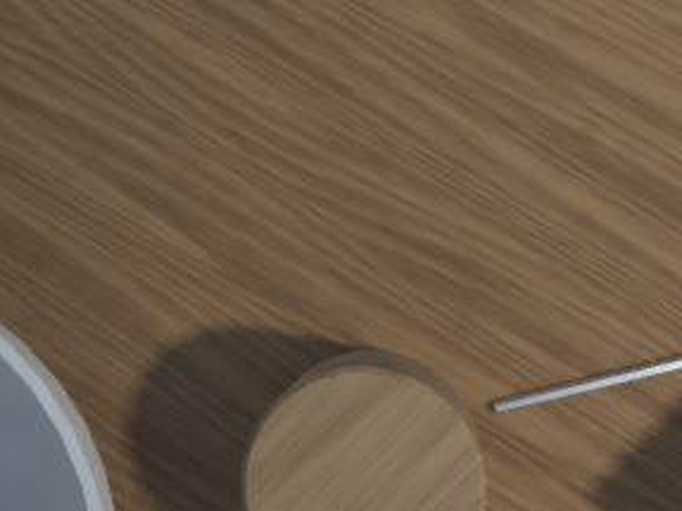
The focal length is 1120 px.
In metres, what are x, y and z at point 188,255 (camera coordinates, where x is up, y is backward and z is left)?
(0.000, -0.281, 0.038)

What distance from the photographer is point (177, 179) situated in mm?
281

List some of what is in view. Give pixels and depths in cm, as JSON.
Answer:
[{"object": "cylinder", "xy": [364, 481], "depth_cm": 23.9}]

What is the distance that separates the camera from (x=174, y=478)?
28.2 centimetres

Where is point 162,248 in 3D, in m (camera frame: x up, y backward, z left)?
(0.002, -0.282, 0.045)

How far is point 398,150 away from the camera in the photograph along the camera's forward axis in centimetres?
27.6

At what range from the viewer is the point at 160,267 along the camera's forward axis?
28.2 cm

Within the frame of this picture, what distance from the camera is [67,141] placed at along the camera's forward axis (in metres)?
0.28

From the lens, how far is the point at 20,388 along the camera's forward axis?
0.27m

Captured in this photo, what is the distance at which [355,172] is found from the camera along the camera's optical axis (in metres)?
0.28

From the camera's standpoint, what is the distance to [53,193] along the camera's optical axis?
0.932ft
